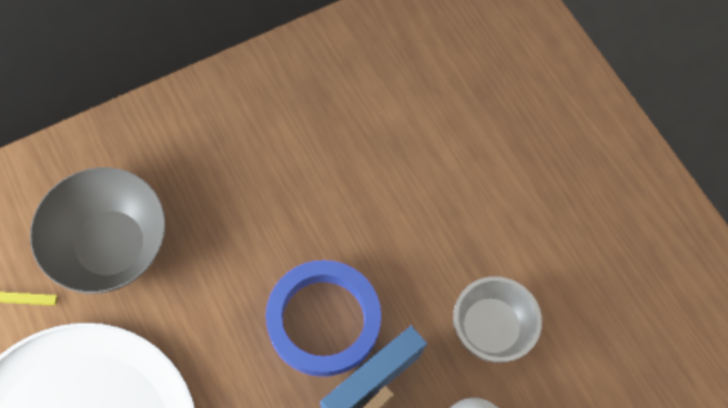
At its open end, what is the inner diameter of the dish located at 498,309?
Roughly 3 inches
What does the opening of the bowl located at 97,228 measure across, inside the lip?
Roughly 5 inches
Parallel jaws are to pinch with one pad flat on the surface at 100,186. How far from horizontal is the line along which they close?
Roughly 36°
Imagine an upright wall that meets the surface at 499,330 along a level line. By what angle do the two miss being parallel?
Roughly 90°
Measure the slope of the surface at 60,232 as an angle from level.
Roughly 44°
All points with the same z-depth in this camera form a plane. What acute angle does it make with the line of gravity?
Roughly 67°
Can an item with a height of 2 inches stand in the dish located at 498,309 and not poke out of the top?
No
